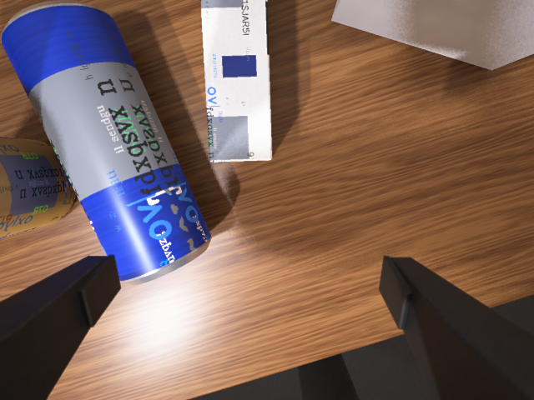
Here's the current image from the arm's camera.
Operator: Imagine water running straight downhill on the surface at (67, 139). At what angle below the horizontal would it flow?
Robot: 19 degrees
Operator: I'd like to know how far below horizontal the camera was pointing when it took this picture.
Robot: 83 degrees
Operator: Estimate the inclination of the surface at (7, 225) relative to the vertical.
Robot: 0 degrees
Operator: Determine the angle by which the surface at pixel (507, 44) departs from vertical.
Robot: 0 degrees
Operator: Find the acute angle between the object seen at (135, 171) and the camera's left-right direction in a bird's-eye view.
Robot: 67 degrees
